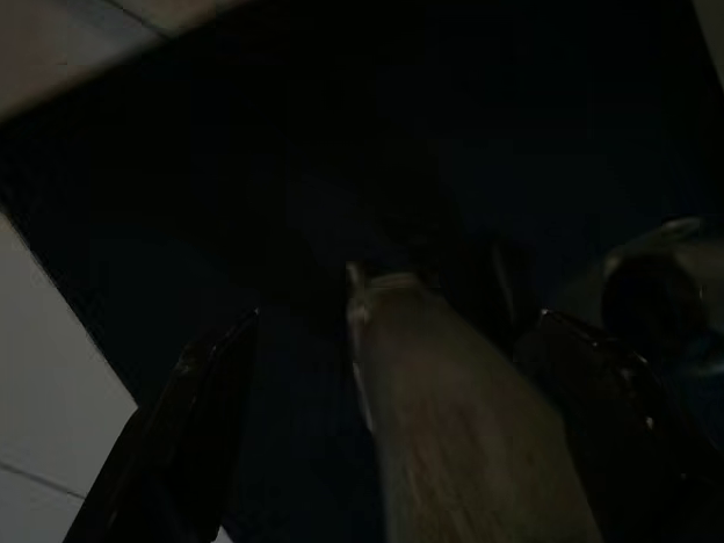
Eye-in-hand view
depth to the spot at <283, 385> ... 0.652 m.
the spot at <301, 448> depth (from camera) ... 0.666 m.
spatial distance the spot at <581, 370> to the spot at <298, 434> ... 0.624 m.
